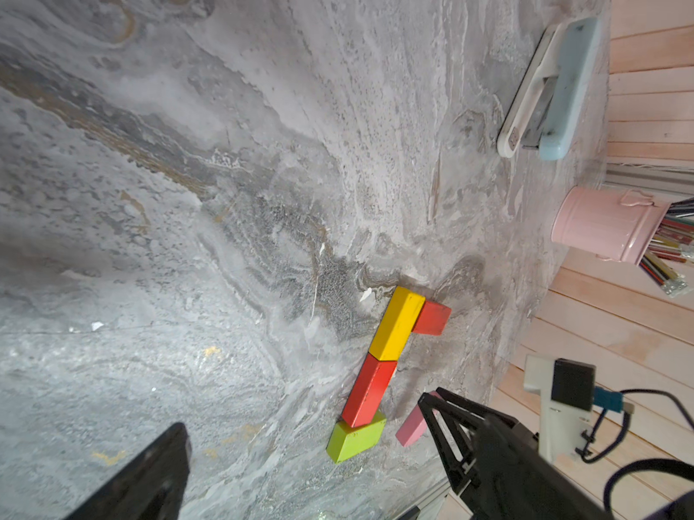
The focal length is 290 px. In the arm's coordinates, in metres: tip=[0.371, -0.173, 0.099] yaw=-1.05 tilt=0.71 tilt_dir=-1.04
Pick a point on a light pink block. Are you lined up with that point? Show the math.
Light pink block: pixel (415, 427)
Spot straight below the gripper: (230, 314)
Offset right in the picture ≈ 0.154 m
Offset up in the picture ≈ -0.189 m
Picture right, in the arm's axes = (cos(yaw), sin(yaw)) = (cos(-1.05), sin(-1.05)) = (0.498, -0.867)
Picture up, in the arm's axes = (-sin(yaw), cos(yaw)) = (0.867, 0.498)
Move = offset right · picture right + offset up · picture up = 0.154 · (0.498, -0.867) + (-0.189) · (0.867, 0.498) = (-0.087, -0.228) m
Goal = tip + move = (0.371, -0.173) + (-0.087, -0.228) = (0.284, -0.401) m
Length of the move = √((-0.087)² + (-0.228)²) = 0.244 m
Lined up (within 0.02 m)? 0.244 ≥ 0.02, so no
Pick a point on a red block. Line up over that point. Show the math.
Red block: pixel (377, 371)
Spot straight below the gripper: (230, 314)
Offset right in the picture ≈ 0.105 m
Offset up in the picture ≈ -0.095 m
Picture right, in the arm's axes = (cos(yaw), sin(yaw)) = (cos(-1.05), sin(-1.05)) = (0.498, -0.867)
Picture up, in the arm's axes = (-sin(yaw), cos(yaw)) = (0.867, 0.498)
Move = offset right · picture right + offset up · picture up = 0.105 · (0.498, -0.867) + (-0.095) · (0.867, 0.498) = (-0.030, -0.138) m
Goal = tip + move = (0.371, -0.173) + (-0.030, -0.138) = (0.341, -0.311) m
Length of the move = √((-0.030)² + (-0.138)²) = 0.141 m
Lined up to begin with (within 0.02 m)? 0.141 ≥ 0.02, so no
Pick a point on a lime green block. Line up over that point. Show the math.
Lime green block: pixel (351, 441)
Spot straight below the gripper: (230, 314)
Offset right in the picture ≈ 0.078 m
Offset up in the picture ≈ -0.155 m
Picture right, in the arm's axes = (cos(yaw), sin(yaw)) = (cos(-1.05), sin(-1.05)) = (0.498, -0.867)
Picture up, in the arm's axes = (-sin(yaw), cos(yaw)) = (0.867, 0.498)
Move = offset right · picture right + offset up · picture up = 0.078 · (0.498, -0.867) + (-0.155) · (0.867, 0.498) = (-0.096, -0.145) m
Goal = tip + move = (0.371, -0.173) + (-0.096, -0.145) = (0.275, -0.318) m
Length of the move = √((-0.096)² + (-0.145)²) = 0.174 m
Lined up to begin with (within 0.02 m)? 0.174 ≥ 0.02, so no
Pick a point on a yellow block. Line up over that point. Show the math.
Yellow block: pixel (389, 342)
Spot straight below the gripper: (230, 314)
Offset right in the picture ≈ 0.116 m
Offset up in the picture ≈ -0.071 m
Picture right, in the arm's axes = (cos(yaw), sin(yaw)) = (cos(-1.05), sin(-1.05)) = (0.498, -0.867)
Picture up, in the arm's axes = (-sin(yaw), cos(yaw)) = (0.867, 0.498)
Move = offset right · picture right + offset up · picture up = 0.116 · (0.498, -0.867) + (-0.071) · (0.867, 0.498) = (-0.004, -0.136) m
Goal = tip + move = (0.371, -0.173) + (-0.004, -0.136) = (0.367, -0.309) m
Length of the move = √((-0.004)² + (-0.136)²) = 0.136 m
Lined up to begin with (within 0.02 m)? 0.136 ≥ 0.02, so no
